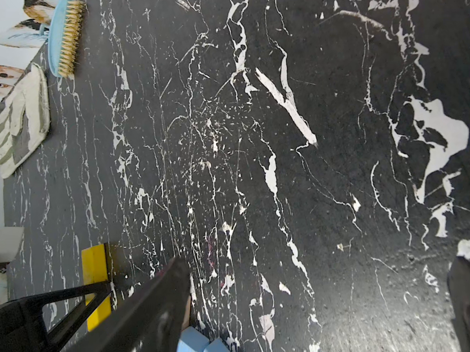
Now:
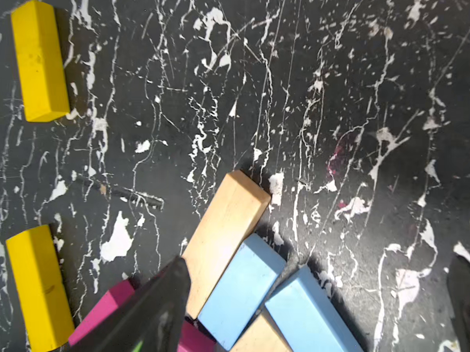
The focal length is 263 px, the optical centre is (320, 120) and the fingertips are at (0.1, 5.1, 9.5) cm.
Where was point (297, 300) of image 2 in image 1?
out of view
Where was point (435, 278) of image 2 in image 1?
[278, 315]
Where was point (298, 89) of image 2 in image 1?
[183, 218]
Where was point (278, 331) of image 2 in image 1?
out of view
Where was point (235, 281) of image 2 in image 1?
out of view
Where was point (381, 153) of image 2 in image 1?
[228, 239]
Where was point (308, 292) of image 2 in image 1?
out of view
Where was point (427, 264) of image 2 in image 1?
[271, 305]
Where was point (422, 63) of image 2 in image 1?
[227, 174]
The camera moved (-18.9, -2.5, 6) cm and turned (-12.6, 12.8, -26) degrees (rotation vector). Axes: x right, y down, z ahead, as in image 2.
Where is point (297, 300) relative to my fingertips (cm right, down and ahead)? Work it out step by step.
Match in image 1: out of view, so can't triangulate
Depth ~ 15.3 cm
Right of the camera ~ -1.3 cm
Down from the camera ~ 9.8 cm
Offset = (right, down, depth) - fingertips = (-1.3, 9.8, 15.3) - (0.1, 5.1, 9.5) = (-1.4, 4.7, 5.8) cm
Between the fingers? no
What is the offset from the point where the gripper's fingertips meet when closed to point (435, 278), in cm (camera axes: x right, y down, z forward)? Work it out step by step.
Match in image 1: (278, 315)
Lens distortion: small
Corrected for the turn = (278, 315) rotated by (12.6, -12.8, 26) degrees = (156, 203)
Parallax in x = 156 - 435 = -279 px
Pixels from centre = 156 - 320 = -164 px
Depth = (focal length * move right - pixels from centre * move ahead) / parallax = (263 * (-18.9) - (-164) * 6) / (-279) = (-4970.7 - (-984)) / (-279) = -3986.7 / (-279) = 14.3 cm
Right of the camera ~ 6.3 cm
Down from the camera ~ 8.0 cm
Offset = (right, down, depth) - fingertips = (6.3, 8.0, 14.3) - (0.1, 5.1, 9.5) = (6.2, 2.9, 4.8) cm
Between the fingers? no
